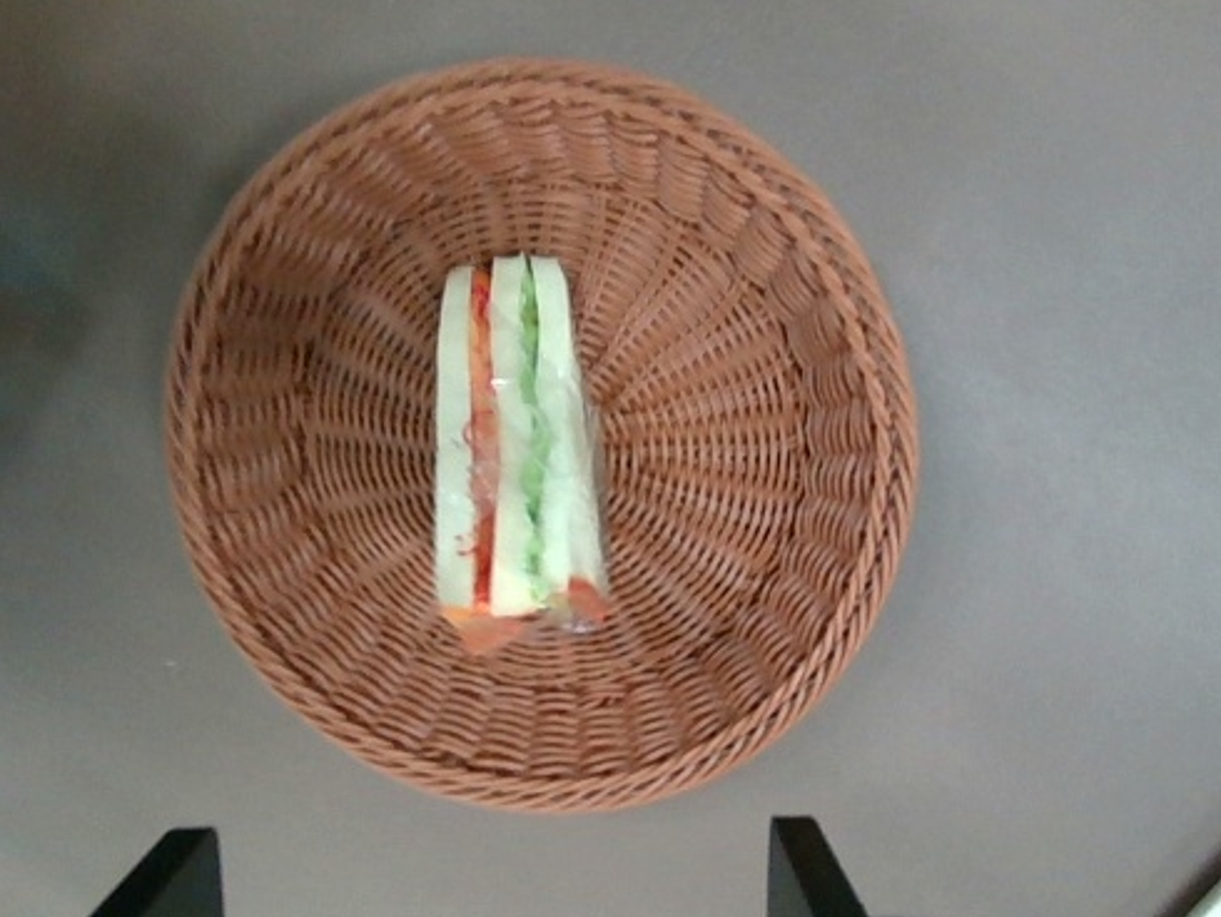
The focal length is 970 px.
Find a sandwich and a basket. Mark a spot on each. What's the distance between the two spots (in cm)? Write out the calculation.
Sandwich: at (517, 444), depth ≈ 32.8 cm
Basket: at (783, 469), depth ≈ 40.3 cm
Difference in the image plane ≈ 10.2 cm
Depth difference = 40.3 - 32.8 = 7.5 cm
Total distance = √(difference in the image plane² + depth difference²) = √(10.2² + 7.5²) = 12.7 cm
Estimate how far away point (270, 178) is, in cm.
35.3
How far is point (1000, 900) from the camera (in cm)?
45.5
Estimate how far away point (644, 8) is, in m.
0.379
